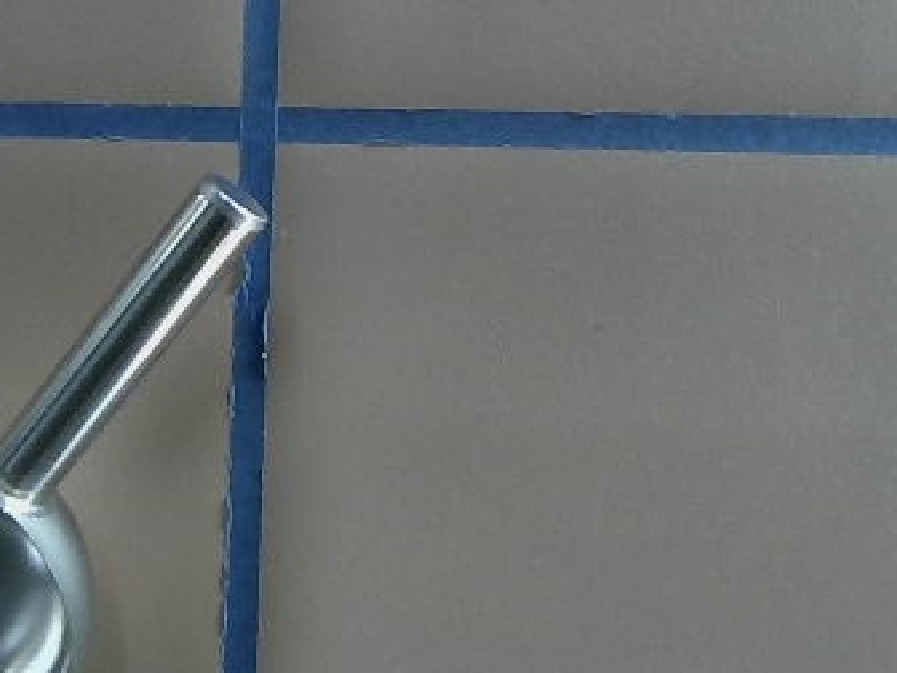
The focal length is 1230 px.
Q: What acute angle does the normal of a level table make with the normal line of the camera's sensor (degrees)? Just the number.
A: 4
